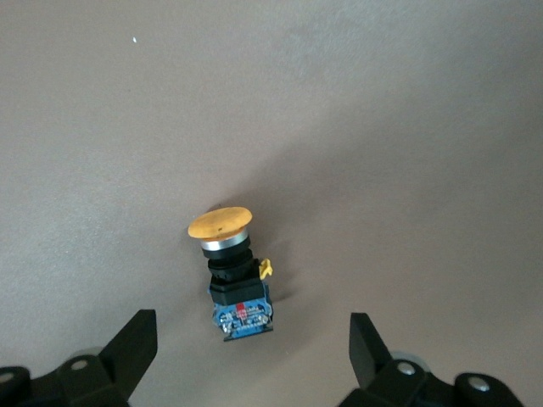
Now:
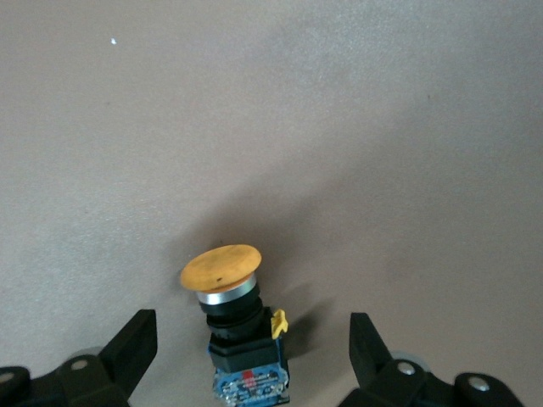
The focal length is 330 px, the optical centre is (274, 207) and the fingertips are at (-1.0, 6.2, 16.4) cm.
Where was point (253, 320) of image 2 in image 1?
[245, 264]
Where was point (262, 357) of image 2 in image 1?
[252, 293]
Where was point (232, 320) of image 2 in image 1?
[229, 263]
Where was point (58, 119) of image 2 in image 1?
[88, 102]
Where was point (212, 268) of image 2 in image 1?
[214, 222]
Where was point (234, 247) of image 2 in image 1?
[230, 208]
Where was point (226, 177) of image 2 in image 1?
[225, 152]
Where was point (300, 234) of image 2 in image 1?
[284, 199]
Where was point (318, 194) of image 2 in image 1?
[299, 168]
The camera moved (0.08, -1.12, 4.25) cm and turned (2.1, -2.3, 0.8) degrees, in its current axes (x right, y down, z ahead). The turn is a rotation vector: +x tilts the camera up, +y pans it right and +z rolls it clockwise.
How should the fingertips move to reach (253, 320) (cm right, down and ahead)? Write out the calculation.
Match in image 1: (245, 264)
Lens distortion: small
With the camera's turn undone = (245, 264) rotated by (-2.1, 2.3, -0.8) degrees = (259, 277)
Parallax in y = 277 - 320 = -43 px
Pixels from centre = 277 - 207 = 70 px
Depth = (focal length × move down - pixels from centre × move ahead) / parallax = (330 × (-1.12) - 70 × 4.25) / (-43) = (-369.6 - 297.5) / (-43) = -667.1 / (-43) = 15.5 cm
Right of the camera = (x - centre x) × depth / focal length = (253 - 274) × 15.5 / 330 = -1.0 cm
Down from the camera = (y - centre y) × depth / focal length = (320 - 207) × 15.5 / 330 = 5.3 cm
Offset = (right, down, depth) - fingertips = (-1.0, 5.3, 15.5) - (-1.0, 6.2, 16.4) = (0.0, -0.9, -0.9) cm
Would the fingertips close on that exact spot? yes
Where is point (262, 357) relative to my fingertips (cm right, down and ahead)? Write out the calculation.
Match in image 1: (252, 293)
Lens distortion: small
With the camera's turn undone = (252, 293) rotated by (-2.1, 2.3, -0.8) degrees = (266, 306)
Parallax in y = 306 - 357 = -51 px
Pixels from centre = 306 - 207 = 99 px
Depth = (focal length × move down - pixels from centre × move ahead) / parallax = (330 × (-1.12) - 99 × 4.25) / (-51) = (-369.6 - 420.75) / (-51) = -790.35 / (-51) = 15.5 cm
Right of the camera = (x - centre x) × depth / focal length = (262 - 274) × 15.5 / 330 = -0.6 cm
Down from the camera = (y - centre y) × depth / focal length = (357 - 207) × 15.5 / 330 = 7.0 cm
Offset = (right, down, depth) - fingertips = (-0.6, 7.0, 15.5) - (-1.0, 6.2, 16.4) = (0.4, 0.8, -0.9) cm
Would the fingertips close on that exact spot? yes
